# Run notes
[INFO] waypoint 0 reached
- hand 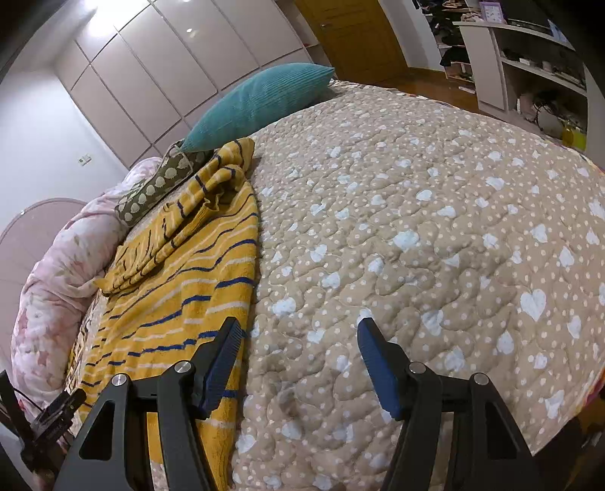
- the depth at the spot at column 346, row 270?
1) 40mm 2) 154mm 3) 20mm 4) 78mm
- 2)
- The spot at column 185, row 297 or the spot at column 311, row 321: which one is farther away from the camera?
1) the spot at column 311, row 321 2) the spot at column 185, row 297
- 2)
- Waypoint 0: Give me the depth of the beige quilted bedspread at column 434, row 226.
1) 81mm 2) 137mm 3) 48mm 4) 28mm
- 2)
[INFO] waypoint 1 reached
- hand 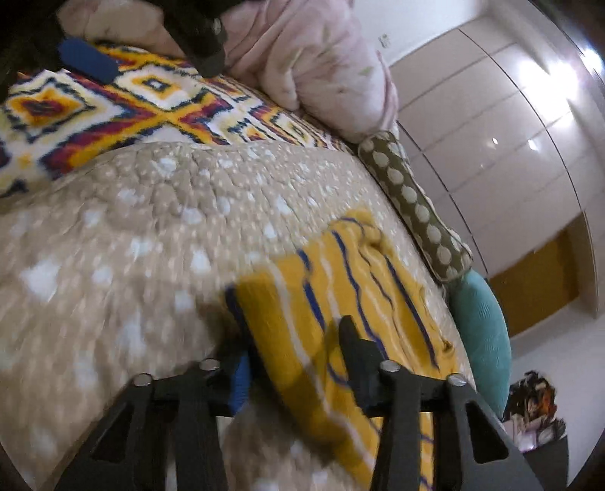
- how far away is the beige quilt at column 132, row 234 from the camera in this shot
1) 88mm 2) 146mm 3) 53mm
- 1)
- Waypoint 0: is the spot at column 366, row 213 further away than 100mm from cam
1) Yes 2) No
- 1)
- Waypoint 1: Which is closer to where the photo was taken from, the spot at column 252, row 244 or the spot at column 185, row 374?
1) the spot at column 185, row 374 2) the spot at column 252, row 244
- 1)
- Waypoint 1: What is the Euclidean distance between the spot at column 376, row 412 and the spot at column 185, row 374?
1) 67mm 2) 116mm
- 1)
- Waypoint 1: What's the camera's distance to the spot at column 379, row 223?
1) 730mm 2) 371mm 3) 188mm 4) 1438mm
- 2)
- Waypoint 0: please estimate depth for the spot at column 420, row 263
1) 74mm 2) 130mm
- 2)
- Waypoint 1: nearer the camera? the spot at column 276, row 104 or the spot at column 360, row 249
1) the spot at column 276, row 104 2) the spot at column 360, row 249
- 2)
